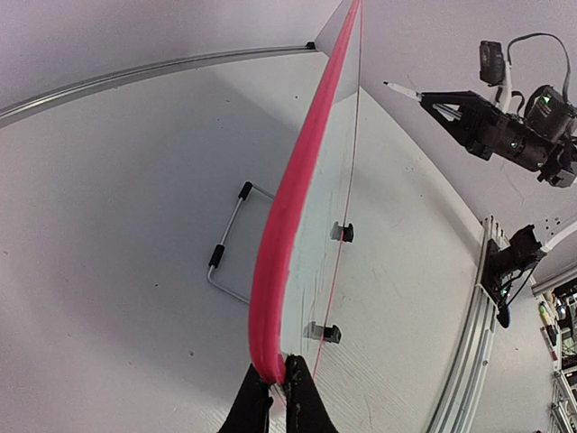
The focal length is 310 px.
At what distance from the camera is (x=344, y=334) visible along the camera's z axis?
0.37 metres

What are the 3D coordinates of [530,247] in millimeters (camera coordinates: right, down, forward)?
(553, 81, 521)

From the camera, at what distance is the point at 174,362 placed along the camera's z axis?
0.865 feet

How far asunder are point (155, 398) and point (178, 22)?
54.9 cm

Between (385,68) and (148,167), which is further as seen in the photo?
(385,68)

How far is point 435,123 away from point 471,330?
21.59 inches

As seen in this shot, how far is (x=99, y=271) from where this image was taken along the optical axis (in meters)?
0.27

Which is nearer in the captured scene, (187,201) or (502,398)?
(187,201)

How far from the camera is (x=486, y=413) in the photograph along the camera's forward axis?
0.39 m

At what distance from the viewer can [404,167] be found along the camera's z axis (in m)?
0.67

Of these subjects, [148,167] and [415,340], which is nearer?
[148,167]

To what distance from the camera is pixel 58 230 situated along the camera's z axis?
268 millimetres

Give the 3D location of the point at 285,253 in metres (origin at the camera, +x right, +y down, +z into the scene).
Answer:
(0.001, 0.008, 0.061)

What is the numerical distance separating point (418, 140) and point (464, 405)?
0.68 metres

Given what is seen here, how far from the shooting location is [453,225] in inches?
25.73

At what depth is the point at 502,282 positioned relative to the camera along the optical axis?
59.4 cm

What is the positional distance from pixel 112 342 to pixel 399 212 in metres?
0.52
